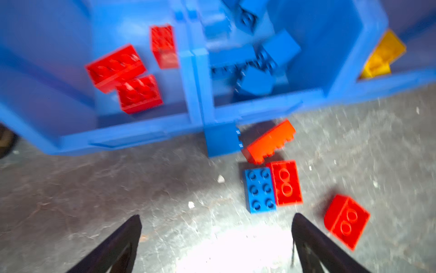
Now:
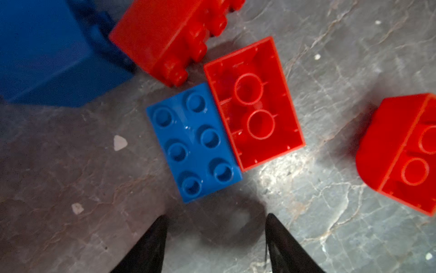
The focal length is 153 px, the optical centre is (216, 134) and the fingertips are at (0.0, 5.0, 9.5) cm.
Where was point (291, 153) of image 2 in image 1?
[297, 205]
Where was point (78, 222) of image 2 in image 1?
[189, 212]
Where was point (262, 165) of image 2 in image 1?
[285, 207]
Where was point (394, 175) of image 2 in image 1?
[337, 227]
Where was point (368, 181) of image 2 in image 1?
[327, 227]
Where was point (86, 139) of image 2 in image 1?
[207, 173]
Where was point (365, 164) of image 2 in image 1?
[327, 221]
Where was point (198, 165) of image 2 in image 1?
[261, 199]
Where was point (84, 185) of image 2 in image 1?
[198, 193]
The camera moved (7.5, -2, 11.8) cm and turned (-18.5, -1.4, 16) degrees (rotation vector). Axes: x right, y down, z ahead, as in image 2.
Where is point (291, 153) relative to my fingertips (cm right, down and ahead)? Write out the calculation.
In image 1: (297, 205)
Lens distortion: small, but non-square pixels can throw off triangulation
Estimated depth: about 9.5 cm
Right of the camera = (x - centre x) * depth / focal length = (291 - 216) * 9.5 / 153 = 4.7 cm
Down from the camera = (y - centre y) * depth / focal length = (153 - 134) * 9.5 / 153 = 1.2 cm
From the fingertips = (right, down, depth) - fingertips = (4.7, 1.2, 9.5) - (0.0, 5.0, 9.5) = (4.7, -3.8, 0.0) cm
Between the fingers? no
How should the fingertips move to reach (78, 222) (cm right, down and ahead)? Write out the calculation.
In image 1: (189, 212)
Lens distortion: small
Corrected for the turn = (189, 212) rotated by (18.5, 1.4, -16) degrees = (209, 161)
Shift in x = 209 - 78 = 131 px
Pixels from centre = 209 - 216 = -7 px
Depth = (focal length * move right - pixels from centre * move ahead) / shift = (153 * 7.5 - (-7) * 11.8) / 131 = (1147.5 - (-82.6)) / 131 = 1230.1 / 131 = 9.4 cm
Right of the camera: about -8.5 cm
Down from the camera: about 5.1 cm
From the fingertips = (right, down, depth) - fingertips = (-8.5, 5.1, 9.4) - (0.0, 5.0, 9.5) = (-8.5, 0.1, -0.1) cm
Between the fingers? no
